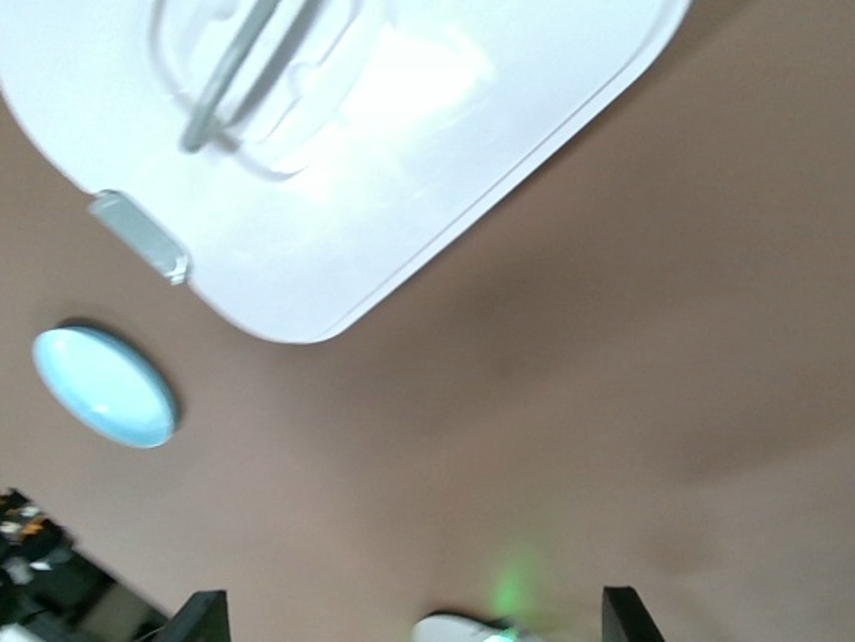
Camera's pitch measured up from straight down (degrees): 42
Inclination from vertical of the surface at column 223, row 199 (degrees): 88
